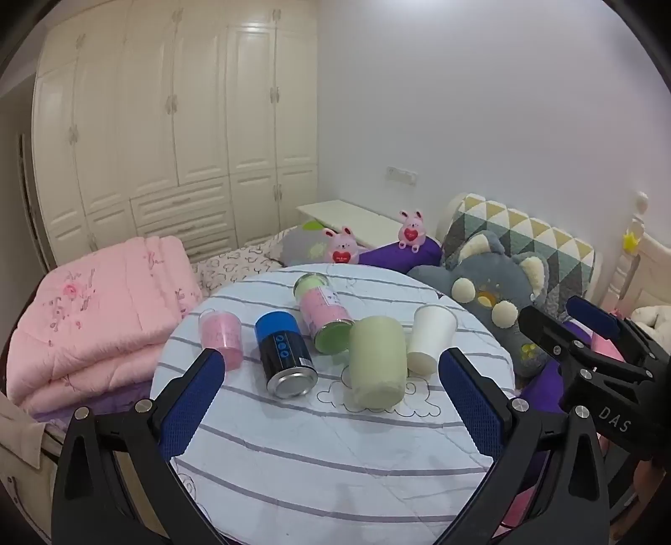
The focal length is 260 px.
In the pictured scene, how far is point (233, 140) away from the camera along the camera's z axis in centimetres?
165.2

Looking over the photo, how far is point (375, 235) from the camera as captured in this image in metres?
1.402

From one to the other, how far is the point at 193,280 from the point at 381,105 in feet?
4.831

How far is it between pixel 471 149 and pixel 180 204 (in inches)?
74.62

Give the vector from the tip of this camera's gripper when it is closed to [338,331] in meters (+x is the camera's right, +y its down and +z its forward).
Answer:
(0.013, 0.044, 0.225)

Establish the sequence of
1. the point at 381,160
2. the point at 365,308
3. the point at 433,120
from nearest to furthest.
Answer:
the point at 365,308 < the point at 433,120 < the point at 381,160

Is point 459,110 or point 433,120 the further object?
point 433,120

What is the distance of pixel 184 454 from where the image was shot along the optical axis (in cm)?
21.2

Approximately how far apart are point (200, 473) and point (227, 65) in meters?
2.175

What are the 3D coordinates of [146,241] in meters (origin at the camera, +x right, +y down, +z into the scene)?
(-1.054, -0.199, 1.208)

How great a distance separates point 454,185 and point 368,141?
706mm

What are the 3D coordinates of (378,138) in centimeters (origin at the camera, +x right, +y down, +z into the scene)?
(31.4, -88.8, 149.2)

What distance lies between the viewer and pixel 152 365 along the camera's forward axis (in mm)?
633

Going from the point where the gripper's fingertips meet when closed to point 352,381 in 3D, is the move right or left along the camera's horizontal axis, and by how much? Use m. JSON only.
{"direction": "right", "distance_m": 0.027}

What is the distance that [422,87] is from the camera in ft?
3.519

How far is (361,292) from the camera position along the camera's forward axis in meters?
0.509

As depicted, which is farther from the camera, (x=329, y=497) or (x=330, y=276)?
(x=330, y=276)

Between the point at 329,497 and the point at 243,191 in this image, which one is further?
the point at 243,191

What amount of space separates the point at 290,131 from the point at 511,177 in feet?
5.506

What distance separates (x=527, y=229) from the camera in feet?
2.593

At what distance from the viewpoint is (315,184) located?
2234mm

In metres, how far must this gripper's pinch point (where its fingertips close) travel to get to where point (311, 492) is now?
0.197

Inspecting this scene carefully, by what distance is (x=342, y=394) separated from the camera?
31.1cm

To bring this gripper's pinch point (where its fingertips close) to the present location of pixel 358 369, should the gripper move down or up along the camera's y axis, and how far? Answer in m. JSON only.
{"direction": "down", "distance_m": 0.075}

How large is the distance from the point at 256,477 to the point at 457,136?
56.43 inches

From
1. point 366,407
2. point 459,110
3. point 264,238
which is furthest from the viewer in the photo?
point 264,238

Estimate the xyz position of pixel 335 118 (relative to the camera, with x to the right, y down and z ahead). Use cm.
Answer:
(4.7, -122.3, 174.5)
